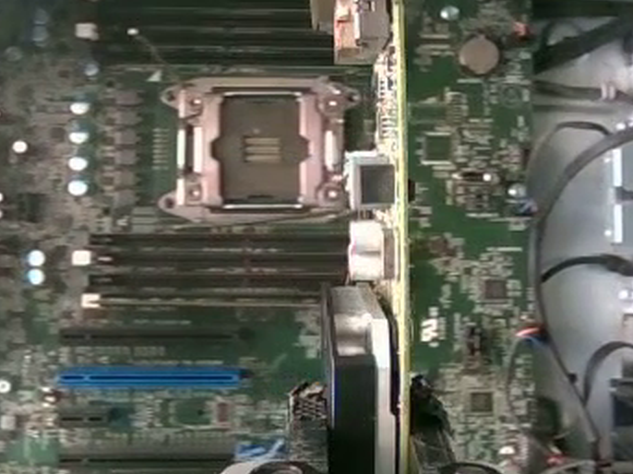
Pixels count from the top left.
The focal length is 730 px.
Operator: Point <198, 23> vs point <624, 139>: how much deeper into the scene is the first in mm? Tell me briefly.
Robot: About 69 mm.
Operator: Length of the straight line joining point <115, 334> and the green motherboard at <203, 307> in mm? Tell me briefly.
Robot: Best guess: 46 mm.
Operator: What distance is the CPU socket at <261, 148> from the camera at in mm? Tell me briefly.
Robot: Maybe 374 mm.
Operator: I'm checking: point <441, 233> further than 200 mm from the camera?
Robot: Yes
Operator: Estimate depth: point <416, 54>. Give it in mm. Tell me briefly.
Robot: Maybe 380 mm.
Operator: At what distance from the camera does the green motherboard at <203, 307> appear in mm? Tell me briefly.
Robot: Approximately 374 mm.
